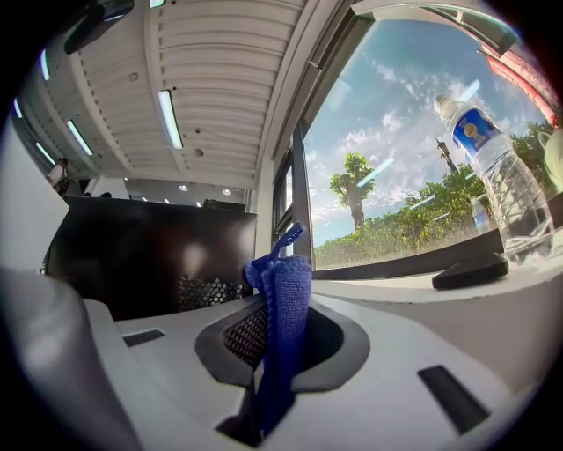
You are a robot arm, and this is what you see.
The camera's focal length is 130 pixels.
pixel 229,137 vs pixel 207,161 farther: pixel 207,161
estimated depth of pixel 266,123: 1.97 meters
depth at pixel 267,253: 1.90 meters
